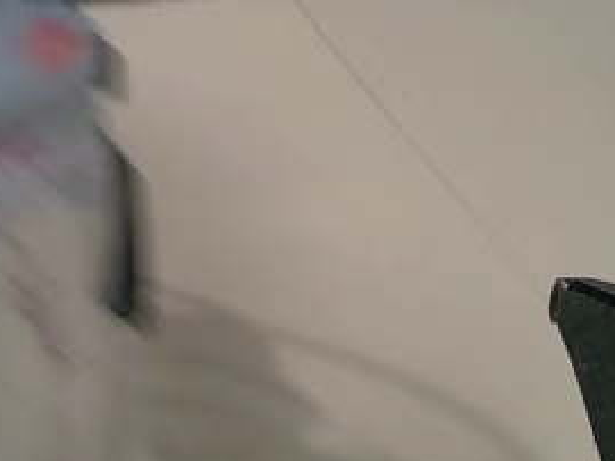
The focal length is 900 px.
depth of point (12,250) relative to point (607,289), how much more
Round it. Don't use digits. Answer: Four centimetres.
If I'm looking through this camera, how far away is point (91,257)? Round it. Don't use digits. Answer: Fifteen centimetres.
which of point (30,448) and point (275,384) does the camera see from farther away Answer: Point (275,384).
